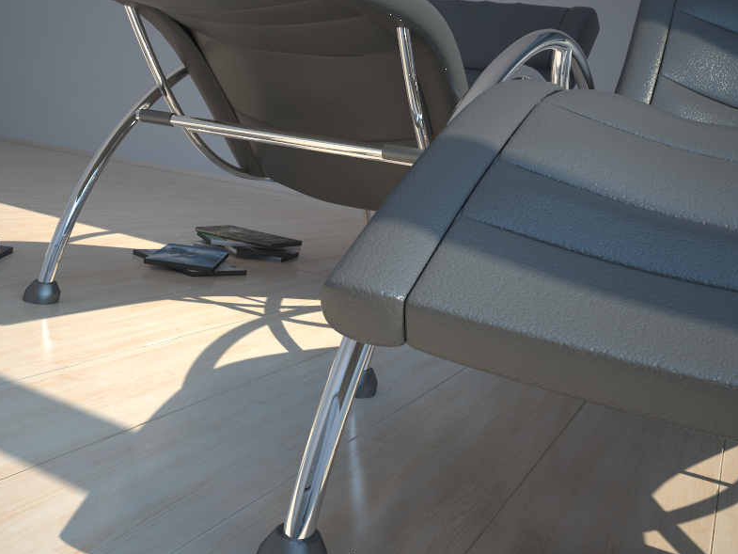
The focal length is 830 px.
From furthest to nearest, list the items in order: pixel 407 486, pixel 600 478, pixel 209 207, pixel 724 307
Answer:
pixel 209 207 → pixel 600 478 → pixel 407 486 → pixel 724 307

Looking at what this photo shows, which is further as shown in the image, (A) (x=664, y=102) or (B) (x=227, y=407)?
(A) (x=664, y=102)

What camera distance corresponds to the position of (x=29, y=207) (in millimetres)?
3089

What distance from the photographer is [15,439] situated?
42.3 inches

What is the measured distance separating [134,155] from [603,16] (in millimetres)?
3192

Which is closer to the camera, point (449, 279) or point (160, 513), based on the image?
point (449, 279)

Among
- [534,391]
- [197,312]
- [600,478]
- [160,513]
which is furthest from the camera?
[197,312]

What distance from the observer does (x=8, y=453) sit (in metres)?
1.03

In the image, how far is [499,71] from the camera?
44.9 inches

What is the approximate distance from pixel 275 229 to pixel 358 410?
2165mm

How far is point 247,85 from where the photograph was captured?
1.92 metres

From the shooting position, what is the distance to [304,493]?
853mm

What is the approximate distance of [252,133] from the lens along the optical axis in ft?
5.87

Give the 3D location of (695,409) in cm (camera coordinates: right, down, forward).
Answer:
(20, 8, 53)

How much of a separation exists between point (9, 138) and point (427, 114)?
5255mm

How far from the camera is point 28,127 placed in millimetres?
6097

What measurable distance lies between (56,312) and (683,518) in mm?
1230

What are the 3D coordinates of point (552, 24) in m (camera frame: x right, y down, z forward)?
(0.59, -0.82, 2.70)

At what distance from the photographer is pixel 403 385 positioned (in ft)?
5.14

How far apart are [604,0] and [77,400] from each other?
12.7 feet

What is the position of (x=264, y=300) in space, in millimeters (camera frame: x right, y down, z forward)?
(-264, 59, 2102)

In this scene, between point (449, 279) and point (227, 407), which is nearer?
point (449, 279)

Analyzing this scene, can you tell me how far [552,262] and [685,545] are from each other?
0.61 meters
